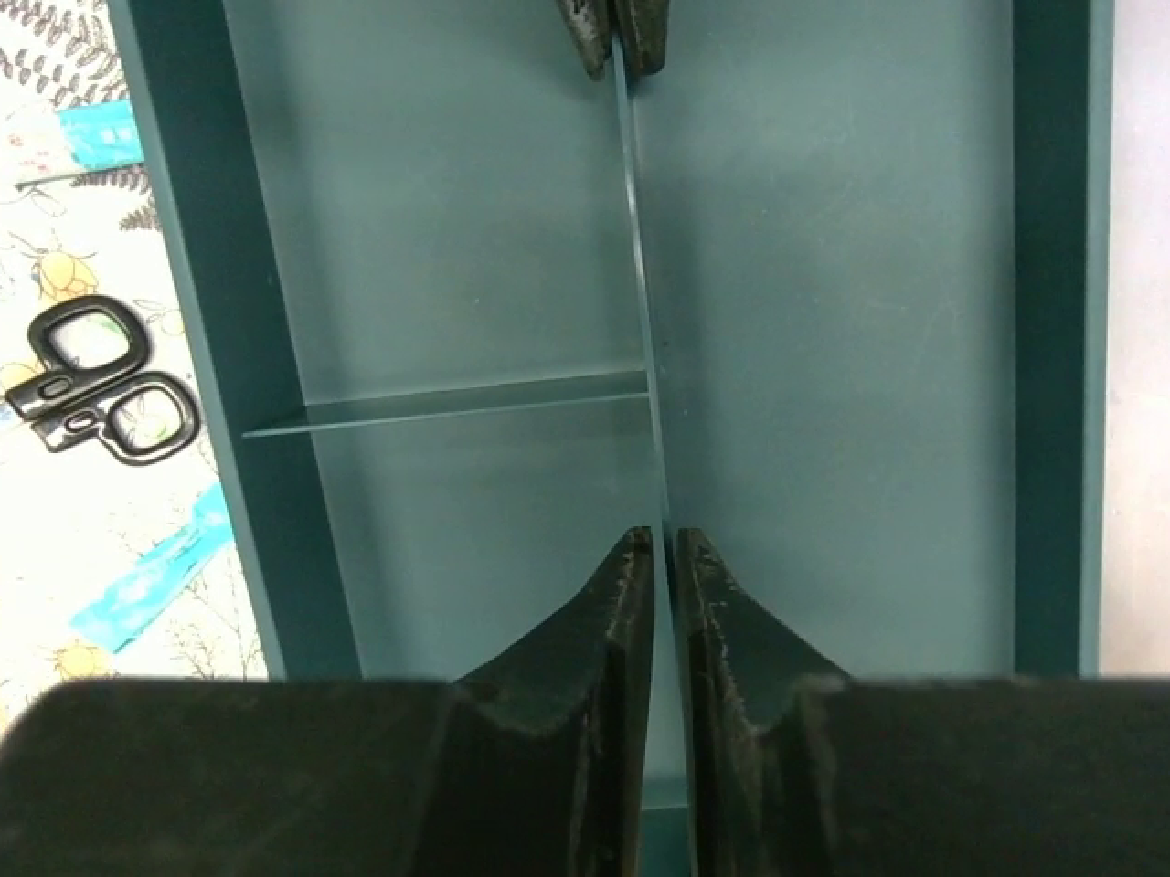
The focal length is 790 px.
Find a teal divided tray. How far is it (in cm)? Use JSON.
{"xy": [812, 391], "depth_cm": 16.5}
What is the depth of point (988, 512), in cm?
17.2
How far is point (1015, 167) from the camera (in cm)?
15.5
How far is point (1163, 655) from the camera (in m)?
0.495
